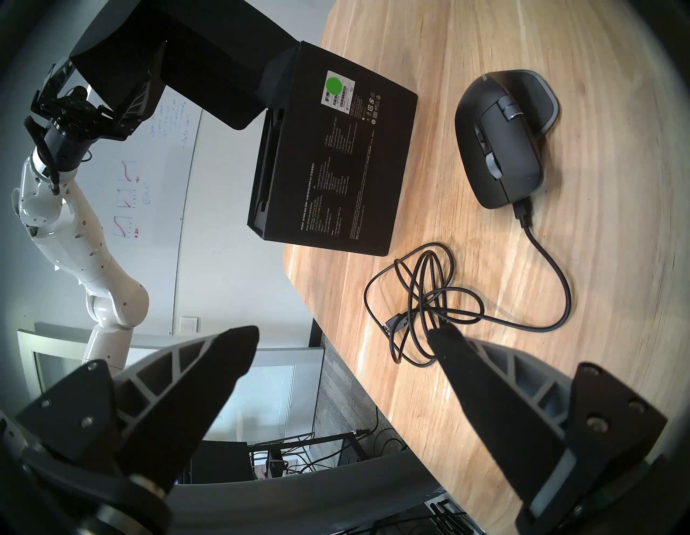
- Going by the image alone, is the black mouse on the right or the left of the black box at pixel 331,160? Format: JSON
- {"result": "right"}
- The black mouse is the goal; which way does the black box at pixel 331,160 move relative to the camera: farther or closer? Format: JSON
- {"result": "closer"}
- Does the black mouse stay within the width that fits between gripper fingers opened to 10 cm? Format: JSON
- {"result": true}
